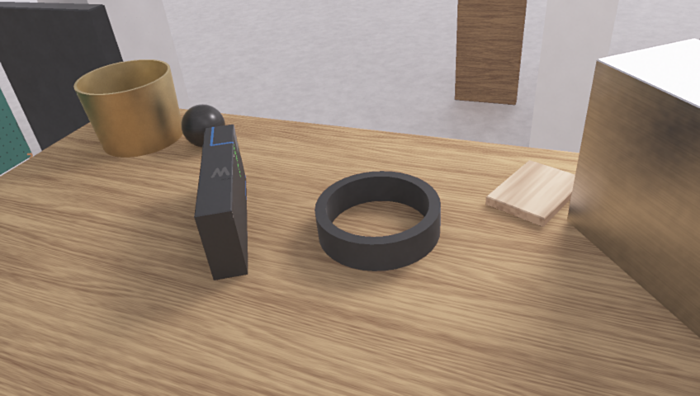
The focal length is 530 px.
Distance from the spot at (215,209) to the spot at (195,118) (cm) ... 19.6
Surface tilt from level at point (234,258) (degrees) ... 90
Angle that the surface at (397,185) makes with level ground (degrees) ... 90
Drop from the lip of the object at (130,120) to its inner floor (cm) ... 6.6
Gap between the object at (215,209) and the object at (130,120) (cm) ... 10.2
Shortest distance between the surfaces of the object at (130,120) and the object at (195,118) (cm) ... 1.6
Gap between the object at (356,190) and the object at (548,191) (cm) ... 4.2
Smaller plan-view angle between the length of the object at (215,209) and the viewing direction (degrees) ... 7
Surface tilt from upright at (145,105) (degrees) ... 3
